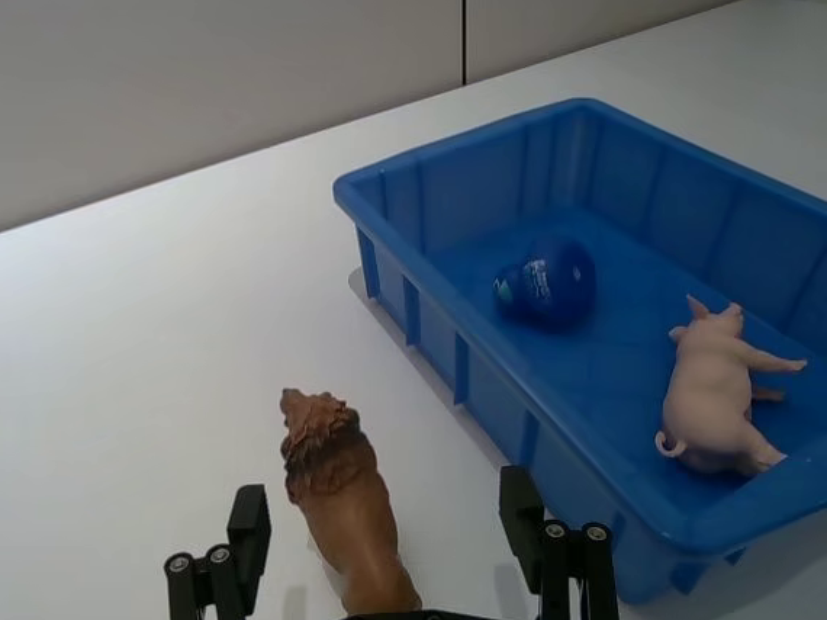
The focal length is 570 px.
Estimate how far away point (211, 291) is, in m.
0.362
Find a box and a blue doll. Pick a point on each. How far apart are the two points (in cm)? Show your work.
Box: at (399, 240), depth ~ 25.9 cm
Blue doll: at (544, 283), depth ~ 28.0 cm
Offset across the image ~ 7.5 cm
Depth offset = 28.0 - 25.9 = 2.1 cm
Straight-line distance = sqrt(offset across the image**2 + depth offset**2) = sqrt(7.5**2 + 2.1**2) = 7.8 cm
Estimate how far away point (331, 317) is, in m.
0.334
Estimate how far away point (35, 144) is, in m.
0.430
